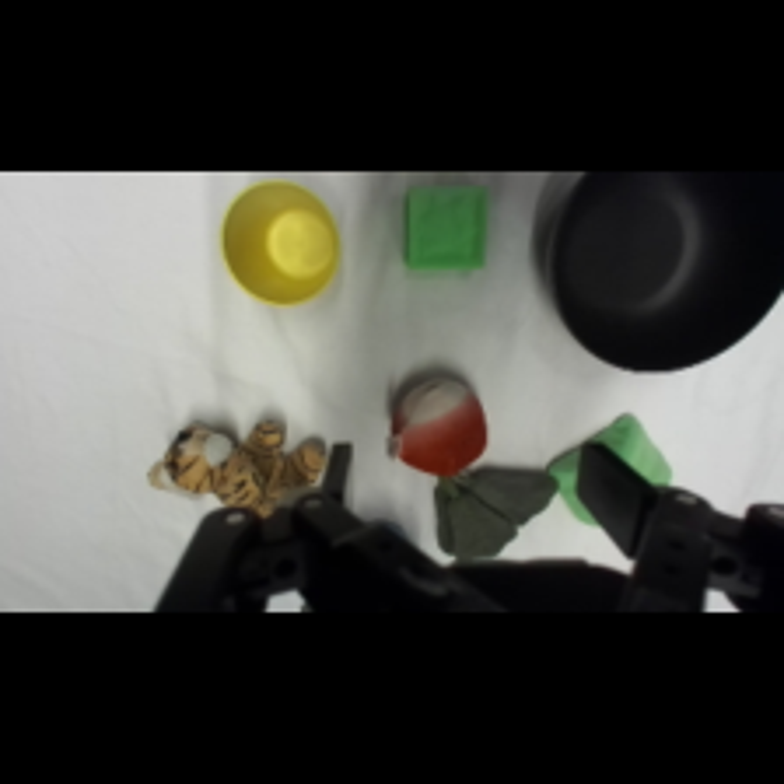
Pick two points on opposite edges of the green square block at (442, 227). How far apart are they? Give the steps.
Real size ≈ 5.5 cm
Opposite edges: (407, 227), (484, 227)
Size in pixels = 484 - 407 = 77 px
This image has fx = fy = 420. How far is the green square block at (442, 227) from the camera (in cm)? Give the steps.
Depth = focal length * real size / size in pixels = 420 * 5.5 / 77 = 30.0 cm
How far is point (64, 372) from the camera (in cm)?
38.4
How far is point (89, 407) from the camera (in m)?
0.395
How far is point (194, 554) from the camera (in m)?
0.090
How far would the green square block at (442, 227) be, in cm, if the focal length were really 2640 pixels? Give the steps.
Depth = focal length * real size / size in pixels = 2640 * 5.5 / 77 = 188.6 cm
